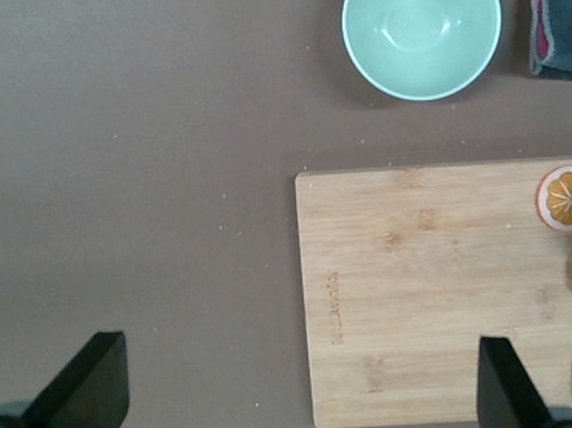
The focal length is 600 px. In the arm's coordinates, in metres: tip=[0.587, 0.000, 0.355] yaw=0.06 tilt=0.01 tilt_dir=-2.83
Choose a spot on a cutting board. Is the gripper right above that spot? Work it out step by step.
Cutting board: pixel (427, 260)
Spot straight below the gripper: (335, 153)
Offset right in the image ≈ 0.079 m
Offset up in the image ≈ -0.092 m
Image right, in the arm's axes = (cos(yaw), sin(yaw)) = (cos(0.06), sin(0.06)) = (0.998, 0.060)
Image up, in the arm's axes = (-sin(yaw), cos(yaw)) = (-0.060, 0.998)
Move = offset right · image right + offset up · image up = 0.079 · (0.998, 0.060) + (-0.092) · (-0.060, 0.998) = (0.084, -0.087) m
Goal = tip + move = (0.587, 0.000) + (0.084, -0.087) = (0.671, -0.087) m
Distance to move = √(0.084² + (-0.087)²) = 0.121 m
Lined up (within 0.02 m)? 0.121 ≥ 0.02, so no
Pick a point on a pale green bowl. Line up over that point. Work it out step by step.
Pale green bowl: pixel (421, 6)
Spot straight below the gripper: (335, 153)
Offset right in the image ≈ 0.072 m
Offset up in the image ≈ 0.124 m
Image right, in the arm's axes = (cos(yaw), sin(yaw)) = (cos(0.06), sin(0.06)) = (0.998, 0.060)
Image up, in the arm's axes = (-sin(yaw), cos(yaw)) = (-0.060, 0.998)
Move = offset right · image right + offset up · image up = 0.072 · (0.998, 0.060) + 0.124 · (-0.060, 0.998) = (0.064, 0.128) m
Goal = tip + move = (0.587, 0.000) + (0.064, 0.128) = (0.651, 0.128) m
Distance to move = √(0.064² + 0.128²) = 0.143 m
Already lined up (within 0.02 m)? 0.143 ≥ 0.02, so no
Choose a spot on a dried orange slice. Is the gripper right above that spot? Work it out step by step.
Dried orange slice: pixel (571, 188)
Spot straight below the gripper: (335, 153)
Offset right in the image ≈ 0.199 m
Offset up in the image ≈ -0.028 m
Image right, in the arm's axes = (cos(yaw), sin(yaw)) = (cos(0.06), sin(0.06)) = (0.998, 0.060)
Image up, in the arm's axes = (-sin(yaw), cos(yaw)) = (-0.060, 0.998)
Move = offset right · image right + offset up · image up = 0.199 · (0.998, 0.060) + (-0.028) · (-0.060, 0.998) = (0.200, -0.016) m
Goal = tip + move = (0.587, 0.000) + (0.200, -0.016) = (0.787, -0.016) m
Distance to move = √(0.200² + (-0.016)²) = 0.201 m
Lined up (within 0.02 m)? 0.201 ≥ 0.02, so no
